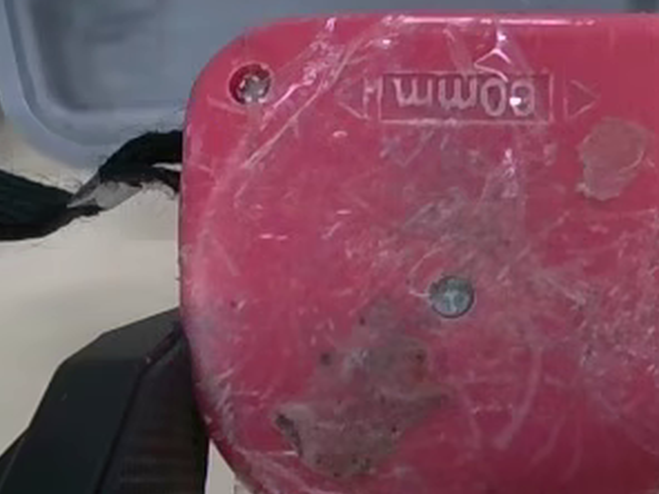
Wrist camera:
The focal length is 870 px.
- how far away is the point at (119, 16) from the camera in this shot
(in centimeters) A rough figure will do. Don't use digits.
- Sixteen centimetres.
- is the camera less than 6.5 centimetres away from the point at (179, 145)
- No.
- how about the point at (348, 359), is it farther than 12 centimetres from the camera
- No.
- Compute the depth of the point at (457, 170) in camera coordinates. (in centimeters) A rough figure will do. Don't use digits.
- Nine centimetres.
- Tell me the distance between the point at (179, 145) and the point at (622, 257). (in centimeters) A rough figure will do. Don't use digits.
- Five centimetres.
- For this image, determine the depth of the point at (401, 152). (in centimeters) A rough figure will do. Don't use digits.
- Nine centimetres.
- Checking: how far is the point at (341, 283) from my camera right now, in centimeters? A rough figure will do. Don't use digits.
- Nine centimetres.
